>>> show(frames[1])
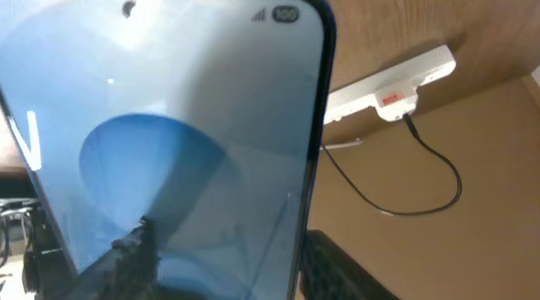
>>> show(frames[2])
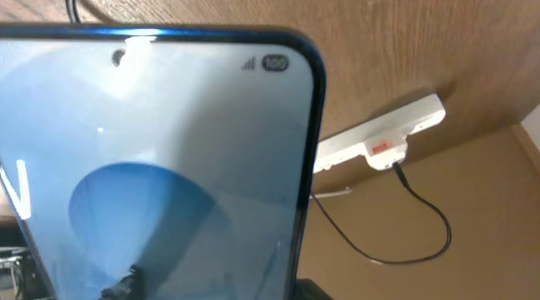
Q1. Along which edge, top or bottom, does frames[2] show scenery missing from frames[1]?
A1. Top

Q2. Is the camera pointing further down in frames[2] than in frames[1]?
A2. No

